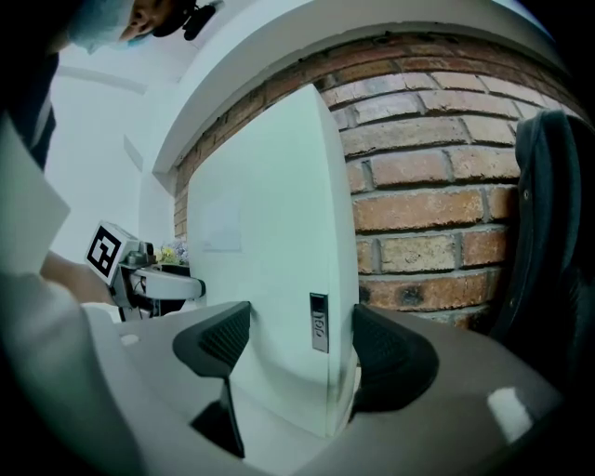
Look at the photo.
The camera is separated from point (322, 299) by 0.067 metres.
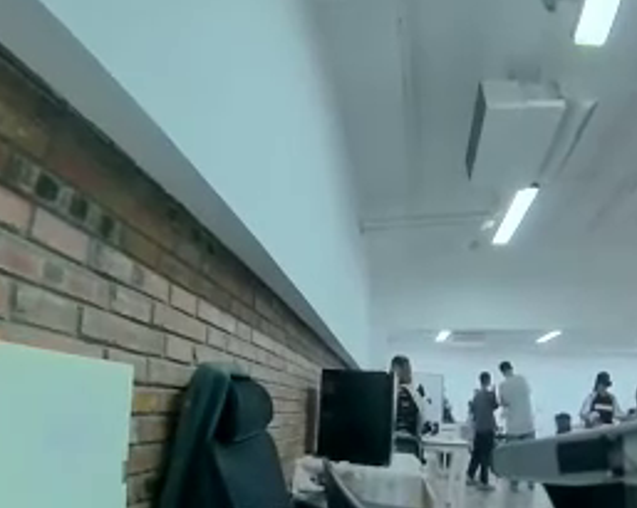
The camera is separated from point (400, 254) by 4.909 metres.
